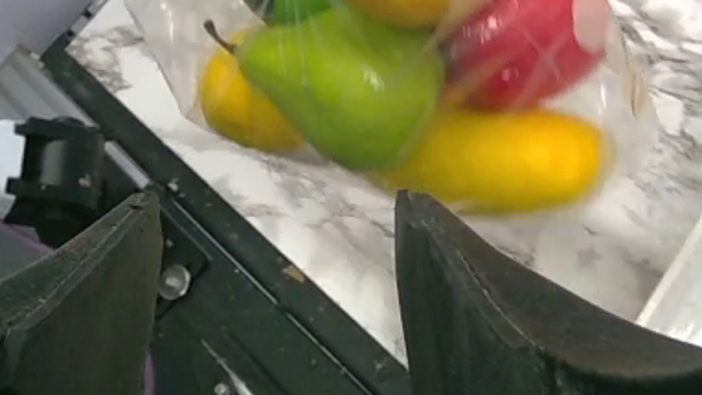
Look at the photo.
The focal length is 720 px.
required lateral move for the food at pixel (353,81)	right
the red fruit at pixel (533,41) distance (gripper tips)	15cm
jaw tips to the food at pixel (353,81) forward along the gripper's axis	11cm
